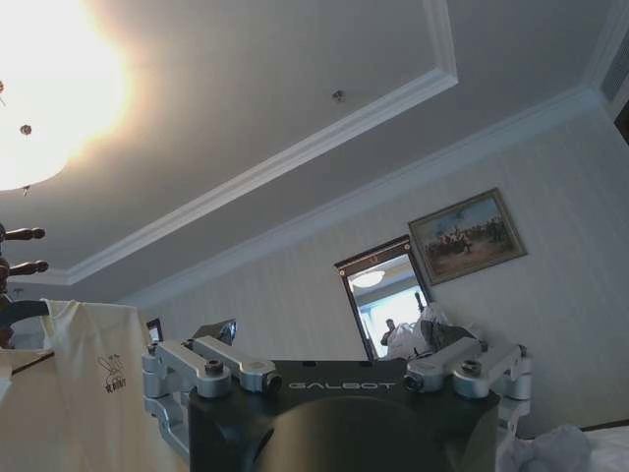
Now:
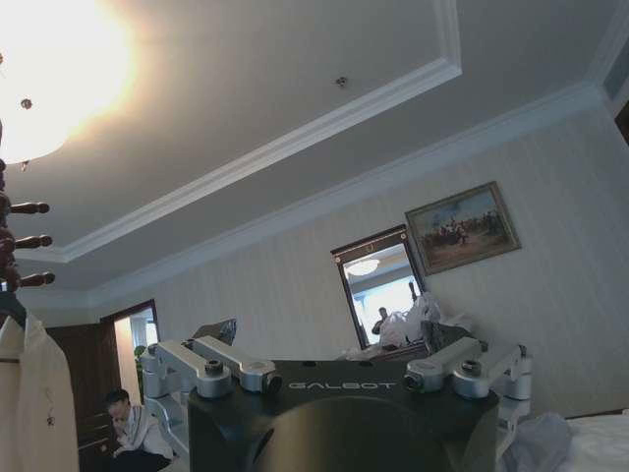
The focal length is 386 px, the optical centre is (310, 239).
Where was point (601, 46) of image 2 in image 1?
[596, 50]
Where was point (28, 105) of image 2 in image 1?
[27, 131]
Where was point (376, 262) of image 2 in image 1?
[381, 273]
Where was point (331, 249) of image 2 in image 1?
[335, 262]
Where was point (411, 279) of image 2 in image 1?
[417, 290]
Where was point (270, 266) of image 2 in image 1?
[275, 282]
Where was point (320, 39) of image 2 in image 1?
[315, 55]
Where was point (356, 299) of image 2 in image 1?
[362, 311]
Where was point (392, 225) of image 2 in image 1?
[395, 236]
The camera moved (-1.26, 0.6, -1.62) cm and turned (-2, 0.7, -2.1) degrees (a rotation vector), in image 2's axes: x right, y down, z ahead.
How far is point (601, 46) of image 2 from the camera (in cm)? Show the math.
Match in image 1: (596, 50)
Lens distortion: small
Corrected for the turn = (596, 50) rotated by (2, -0.7, 2.1) degrees = (601, 46)
Shift in x = 601 - 601 = 0 px, too small to triangulate
Depth ≈ 267.3 cm
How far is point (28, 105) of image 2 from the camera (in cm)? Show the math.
Match in image 1: (27, 131)
Lens distortion: small
Corrected for the turn = (27, 131) rotated by (2, -0.7, 2.1) degrees = (21, 105)
Shift in x = 21 - 28 = -7 px, too small to triangulate
Depth ≈ 149.1 cm
